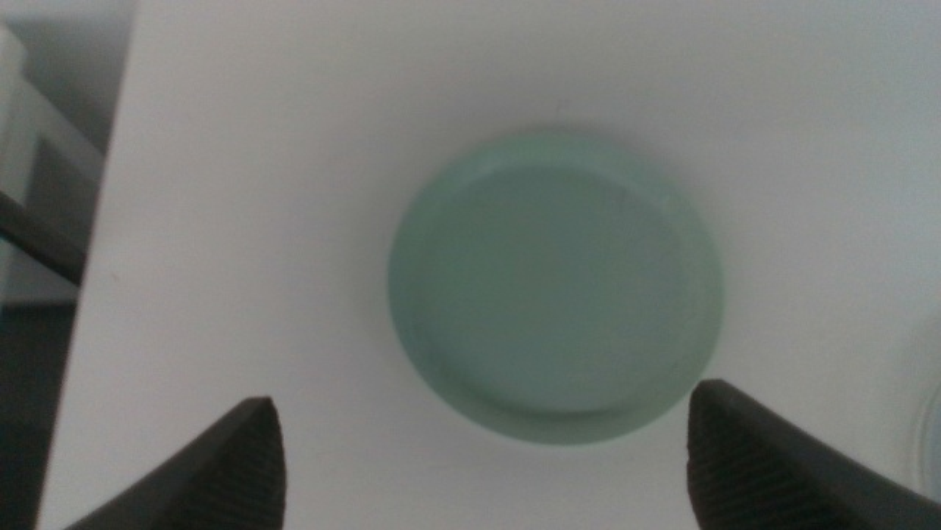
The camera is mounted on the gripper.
Relative to the mint green bowl @ [556, 277], the gripper is on the left.
If the robot picked up the mint green bowl @ [556, 277], it would carry it to the dark bar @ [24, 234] by moving it to the left in the frame.
